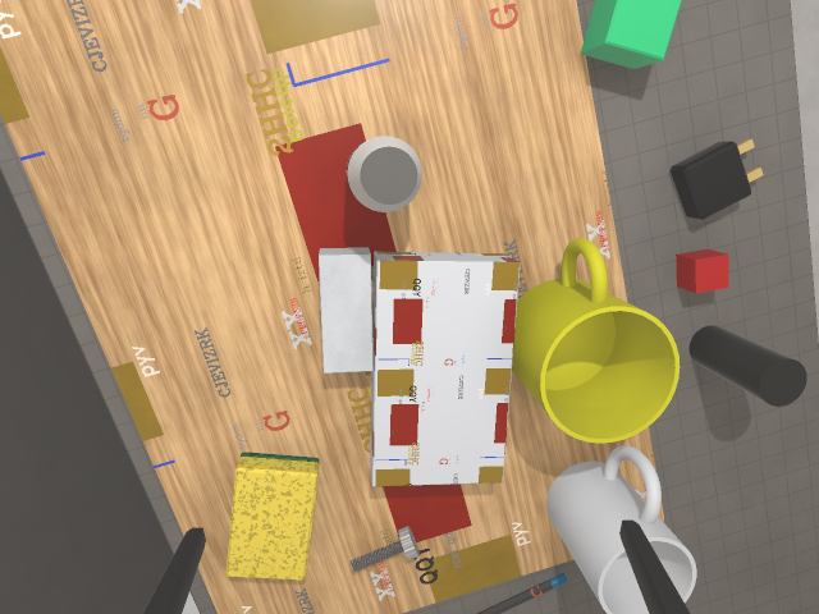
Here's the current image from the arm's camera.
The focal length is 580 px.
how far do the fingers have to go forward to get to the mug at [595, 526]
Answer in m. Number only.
0.20
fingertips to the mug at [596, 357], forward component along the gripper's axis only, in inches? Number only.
11
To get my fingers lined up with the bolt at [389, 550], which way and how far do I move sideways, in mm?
14 to the left
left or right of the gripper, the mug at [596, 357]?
right
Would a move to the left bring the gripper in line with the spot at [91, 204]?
yes
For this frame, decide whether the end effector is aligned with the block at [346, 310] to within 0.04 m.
no
